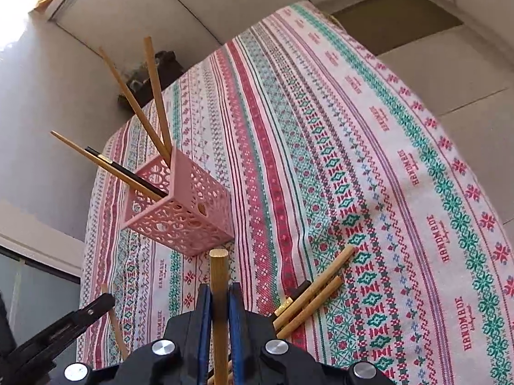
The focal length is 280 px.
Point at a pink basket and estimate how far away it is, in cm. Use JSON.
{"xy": [193, 220], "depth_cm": 27.0}
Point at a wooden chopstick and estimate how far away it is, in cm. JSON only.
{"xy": [155, 81], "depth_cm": 23.1}
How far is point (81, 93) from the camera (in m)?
0.810
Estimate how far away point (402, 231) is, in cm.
19.4
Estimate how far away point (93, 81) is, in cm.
87.4
